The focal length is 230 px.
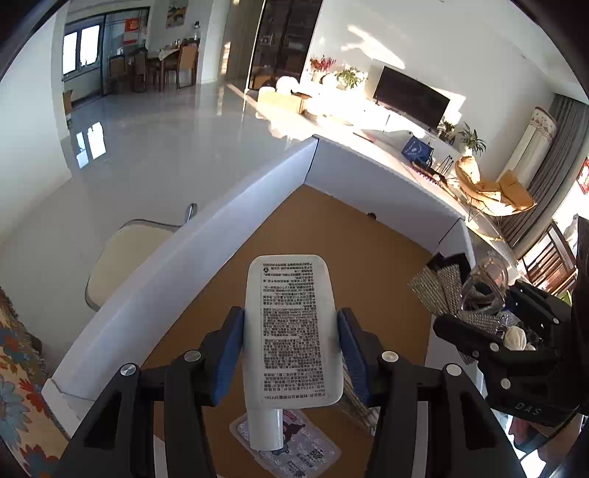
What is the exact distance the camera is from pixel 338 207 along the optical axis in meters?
0.397

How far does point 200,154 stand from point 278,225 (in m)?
1.581

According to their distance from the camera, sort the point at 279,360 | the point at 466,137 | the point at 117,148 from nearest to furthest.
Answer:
the point at 279,360 → the point at 117,148 → the point at 466,137

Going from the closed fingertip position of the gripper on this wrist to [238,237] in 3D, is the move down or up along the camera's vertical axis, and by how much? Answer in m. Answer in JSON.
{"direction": "up", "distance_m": 0.057}

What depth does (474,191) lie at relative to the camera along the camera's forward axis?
135.0 centimetres

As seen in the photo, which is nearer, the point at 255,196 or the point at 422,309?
the point at 255,196

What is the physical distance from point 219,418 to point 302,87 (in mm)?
3194

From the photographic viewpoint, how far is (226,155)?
1.589m

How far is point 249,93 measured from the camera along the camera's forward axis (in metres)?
2.653

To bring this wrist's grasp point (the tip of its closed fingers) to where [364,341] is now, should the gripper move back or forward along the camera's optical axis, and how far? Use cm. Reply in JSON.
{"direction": "back", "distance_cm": 4.2}

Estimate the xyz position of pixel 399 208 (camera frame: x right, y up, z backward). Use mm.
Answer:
(193, 81, -356)

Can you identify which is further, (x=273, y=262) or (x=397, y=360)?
(x=273, y=262)

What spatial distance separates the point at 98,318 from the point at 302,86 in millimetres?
3162

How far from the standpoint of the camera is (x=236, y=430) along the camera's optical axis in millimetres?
148

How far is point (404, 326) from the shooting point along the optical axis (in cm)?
27.3

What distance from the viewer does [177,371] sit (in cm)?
6.8

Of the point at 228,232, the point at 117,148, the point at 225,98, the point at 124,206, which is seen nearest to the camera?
the point at 228,232

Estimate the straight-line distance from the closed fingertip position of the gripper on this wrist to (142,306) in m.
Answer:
0.123

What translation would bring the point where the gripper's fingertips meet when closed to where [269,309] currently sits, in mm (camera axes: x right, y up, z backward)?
(-10, 7, 18)

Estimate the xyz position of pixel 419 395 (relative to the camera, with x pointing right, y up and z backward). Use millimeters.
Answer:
(48, -52, -62)

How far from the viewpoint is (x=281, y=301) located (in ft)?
0.374

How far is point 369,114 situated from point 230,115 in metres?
1.636

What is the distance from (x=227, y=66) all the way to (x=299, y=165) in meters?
4.308

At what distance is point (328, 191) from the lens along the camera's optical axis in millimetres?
403

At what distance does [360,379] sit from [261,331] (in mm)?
54

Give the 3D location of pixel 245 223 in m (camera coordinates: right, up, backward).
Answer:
(-0.054, 0.040, -0.277)
